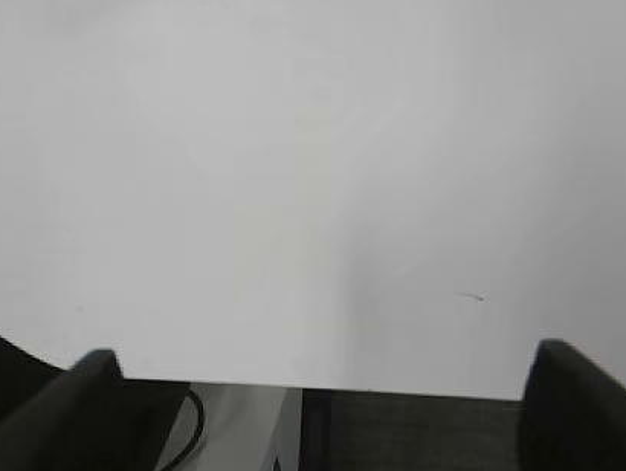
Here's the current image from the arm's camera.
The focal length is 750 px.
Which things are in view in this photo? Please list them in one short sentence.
The photo shows a white worktop, two dark gripper fingers, a black cable and part of a dark floor.
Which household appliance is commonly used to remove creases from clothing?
A clothes iron
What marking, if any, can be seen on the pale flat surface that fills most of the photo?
There is a short, thin dark mark on the right-hand part of the surface.
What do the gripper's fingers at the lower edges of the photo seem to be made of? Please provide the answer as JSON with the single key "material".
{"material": "dark plastic or rubber"}
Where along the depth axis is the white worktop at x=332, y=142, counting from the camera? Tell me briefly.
It's 0.233 metres away.
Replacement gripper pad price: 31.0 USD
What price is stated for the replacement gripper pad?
31.0 USD
